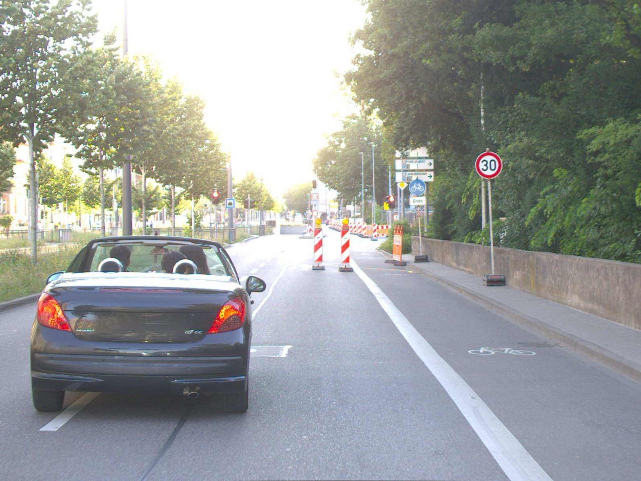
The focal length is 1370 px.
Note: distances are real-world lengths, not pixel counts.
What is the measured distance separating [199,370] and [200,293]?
0.56 m

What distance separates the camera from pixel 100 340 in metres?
9.85

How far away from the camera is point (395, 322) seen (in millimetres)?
20804

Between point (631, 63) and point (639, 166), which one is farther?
point (631, 63)

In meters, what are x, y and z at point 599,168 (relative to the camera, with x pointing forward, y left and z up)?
(24.81, -5.05, 1.30)

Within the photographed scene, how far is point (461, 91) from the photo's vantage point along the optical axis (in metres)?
49.2

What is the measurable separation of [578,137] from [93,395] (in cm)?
1795

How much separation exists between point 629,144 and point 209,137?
130 ft

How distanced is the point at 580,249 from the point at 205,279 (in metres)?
15.2

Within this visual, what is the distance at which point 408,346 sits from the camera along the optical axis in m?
16.9

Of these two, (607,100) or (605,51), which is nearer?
(607,100)

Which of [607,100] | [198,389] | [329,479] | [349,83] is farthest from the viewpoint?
[349,83]

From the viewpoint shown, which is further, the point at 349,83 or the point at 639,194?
the point at 349,83

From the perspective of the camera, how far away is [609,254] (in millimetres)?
23481

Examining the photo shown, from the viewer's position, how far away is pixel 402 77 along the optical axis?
42.6 metres

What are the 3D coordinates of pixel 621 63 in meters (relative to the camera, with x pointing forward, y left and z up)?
(25.39, -5.59, 3.26)

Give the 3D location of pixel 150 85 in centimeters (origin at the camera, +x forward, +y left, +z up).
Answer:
(4118, 509, 460)

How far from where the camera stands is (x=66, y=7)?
3093cm

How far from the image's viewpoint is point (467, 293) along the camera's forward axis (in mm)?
28824

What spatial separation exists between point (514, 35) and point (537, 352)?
13362 millimetres

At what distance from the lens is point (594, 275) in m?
21.2

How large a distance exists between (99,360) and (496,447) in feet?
9.37

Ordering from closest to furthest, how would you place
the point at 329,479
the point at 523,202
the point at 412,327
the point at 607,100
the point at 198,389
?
the point at 329,479, the point at 198,389, the point at 412,327, the point at 607,100, the point at 523,202
